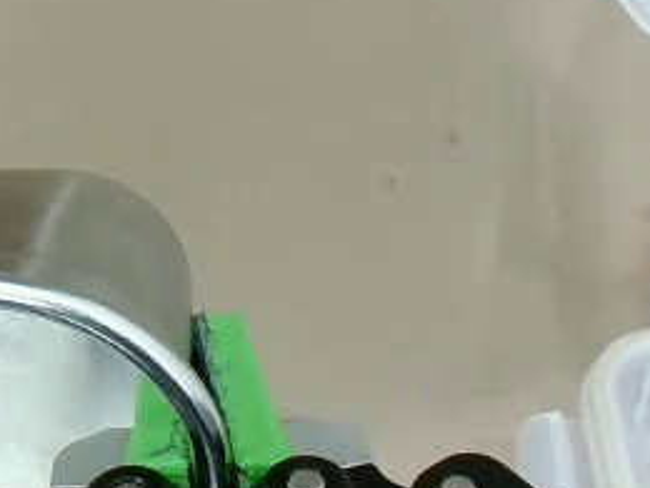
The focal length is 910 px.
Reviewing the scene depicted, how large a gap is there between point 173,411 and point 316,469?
2.4 cm

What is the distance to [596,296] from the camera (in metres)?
0.328

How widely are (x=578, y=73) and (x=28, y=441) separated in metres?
0.208

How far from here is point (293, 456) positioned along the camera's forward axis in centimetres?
11.3

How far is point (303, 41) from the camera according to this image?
0.284 meters

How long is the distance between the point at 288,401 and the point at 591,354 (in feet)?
0.383

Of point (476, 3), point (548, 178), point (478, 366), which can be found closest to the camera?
point (476, 3)

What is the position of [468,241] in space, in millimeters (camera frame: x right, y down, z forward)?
(50, -1, 316)

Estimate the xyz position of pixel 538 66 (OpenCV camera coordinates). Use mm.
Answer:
(71, -57, 291)

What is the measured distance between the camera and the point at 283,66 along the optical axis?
28.7 cm

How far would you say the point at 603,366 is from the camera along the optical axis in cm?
33.5

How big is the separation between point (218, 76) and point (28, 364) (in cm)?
14.1

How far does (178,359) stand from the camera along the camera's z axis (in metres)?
0.122

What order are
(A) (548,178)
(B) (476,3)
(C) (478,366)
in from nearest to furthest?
(B) (476,3) → (A) (548,178) → (C) (478,366)

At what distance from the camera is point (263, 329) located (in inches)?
12.87

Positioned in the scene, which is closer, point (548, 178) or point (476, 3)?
point (476, 3)

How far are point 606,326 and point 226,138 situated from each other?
15.8cm

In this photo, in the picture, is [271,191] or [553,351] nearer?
[271,191]

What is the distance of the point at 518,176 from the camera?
1.006 feet

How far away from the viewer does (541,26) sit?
0.285 meters

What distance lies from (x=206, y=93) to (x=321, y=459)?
0.648ft

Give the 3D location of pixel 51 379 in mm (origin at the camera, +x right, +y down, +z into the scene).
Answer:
(-54, 27, 175)
